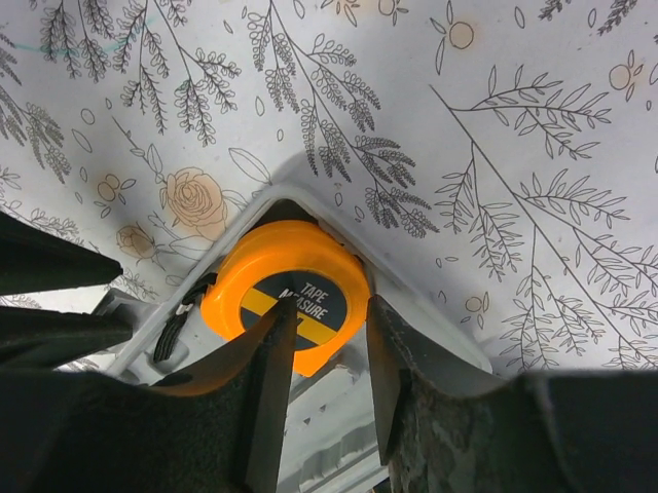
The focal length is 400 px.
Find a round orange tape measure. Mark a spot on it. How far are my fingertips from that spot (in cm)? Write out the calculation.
Where the fingertips would meet: pixel (330, 301), depth ≈ 14.9 cm
Round orange tape measure: pixel (282, 259), depth ≈ 14.0 cm
Forward = object depth − fingertip depth = 14.0 − 14.9 = -0.9 cm
Right of the fingertips ≈ -1.7 cm
Down from the fingertips ≈ -1.6 cm
Straight-line distance = √(forward² + right² + down²) = √((-0.9)² + (-1.7)² + (-1.6)²) = 2.5 cm
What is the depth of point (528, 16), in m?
0.132
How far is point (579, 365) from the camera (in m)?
0.182
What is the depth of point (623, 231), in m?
0.156
